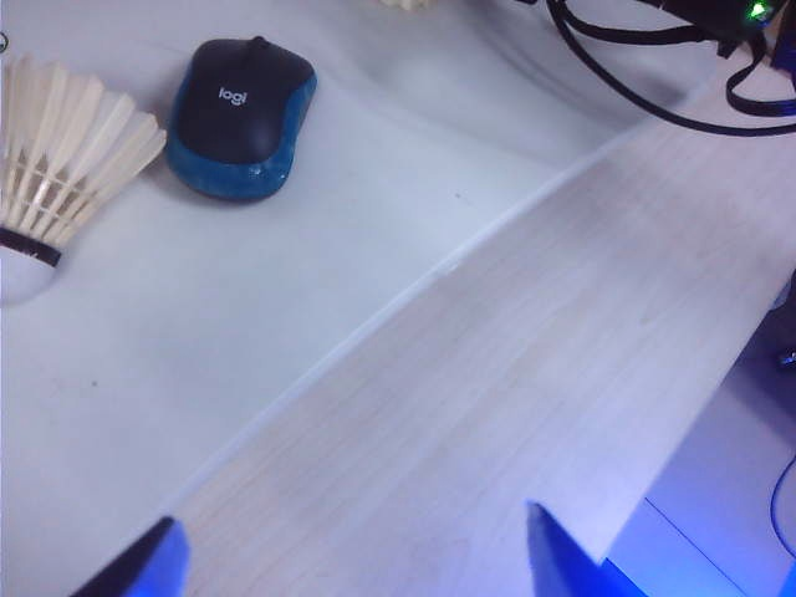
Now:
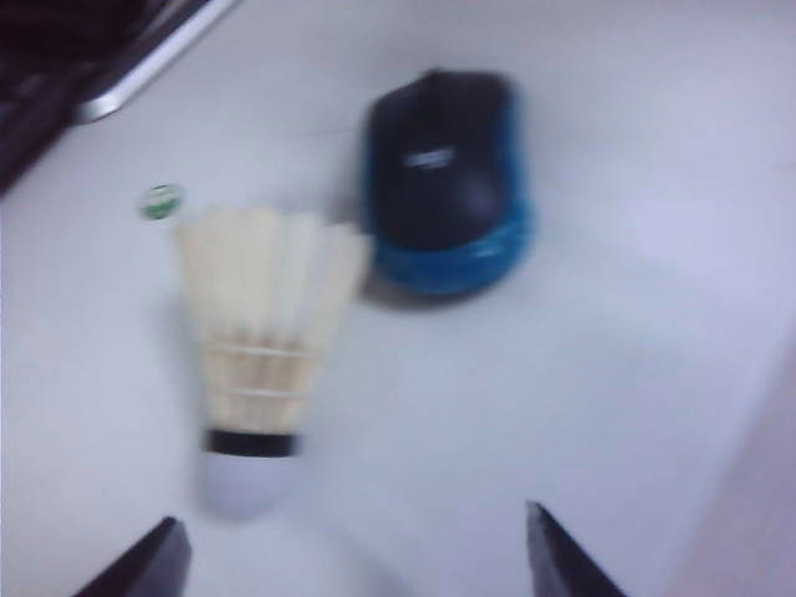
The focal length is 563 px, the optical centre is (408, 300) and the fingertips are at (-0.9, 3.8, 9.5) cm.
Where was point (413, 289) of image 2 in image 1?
[191, 183]
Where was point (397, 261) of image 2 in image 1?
[181, 156]
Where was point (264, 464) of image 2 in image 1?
[35, 264]
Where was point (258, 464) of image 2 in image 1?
[30, 263]
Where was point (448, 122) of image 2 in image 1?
[255, 78]
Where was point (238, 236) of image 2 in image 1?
[64, 91]
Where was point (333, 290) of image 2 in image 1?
[125, 158]
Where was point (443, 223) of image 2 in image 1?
[227, 145]
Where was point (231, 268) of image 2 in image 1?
[51, 112]
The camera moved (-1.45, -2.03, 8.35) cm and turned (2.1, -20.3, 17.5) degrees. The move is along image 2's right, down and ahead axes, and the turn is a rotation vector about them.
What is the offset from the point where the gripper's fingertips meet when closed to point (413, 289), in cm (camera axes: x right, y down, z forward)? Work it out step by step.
Same point in image 1: (191, 183)
Lens distortion: small
With the camera's turn undone = (191, 183) rotated by (-2.1, 20.3, -17.5) degrees = (378, 248)
Shift in y = 248 - 289 = -41 px
Pixels from centre = 248 - 300 = -52 px
Depth = (focal length · move down - pixels from centre · move ahead) / shift = (563 · (-2.03) - (-52) · 8.35) / (-41) = (-1142.89 - (-434.2)) / (-41) = -708.69 / (-41) = 17.3 cm
Right of the camera = (x - centre x) · depth / focal length = (413 - 408) · 17.3 / 563 = 0.2 cm
Down from the camera = (y - centre y) · depth / focal length = (289 - 300) · 17.3 / 563 = -0.3 cm
From the fingertips = (right, down, depth) - fingertips = (0.2, -0.3, 17.3) - (-0.9, 3.8, 9.5) = (1.1, -4.1, 7.8) cm
Would closing now pinch that exact spot? no
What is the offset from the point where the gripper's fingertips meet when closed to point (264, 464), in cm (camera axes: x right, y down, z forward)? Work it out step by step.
Same point in image 1: (35, 264)
Lens distortion: small
With the camera's turn undone = (35, 264) rotated by (-2.1, 20.3, -17.5) degrees = (281, 358)
Shift in y = 358 - 464 = -106 px
Pixels from centre = 358 - 300 = 58 px
Depth = (focal length · move down - pixels from centre · move ahead) / shift = (563 · (-2.03) - 58 · 8.35) / (-106) = (-1142.89 - 484.3) / (-106) = -1627.19 / (-106) = 15.4 cm
Right of the camera = (x - centre x) · depth / focal length = (264 - 408) · 15.4 / 563 = -3.9 cm
Down from the camera = (y - centre y) · depth / focal length = (464 - 300) · 15.4 / 563 = 4.5 cm
From the fingertips = (right, down, depth) - fingertips = (-3.9, 4.5, 15.4) - (-0.9, 3.8, 9.5) = (-3.0, 0.7, 5.9) cm
Would closing now pinch that exact spot? no
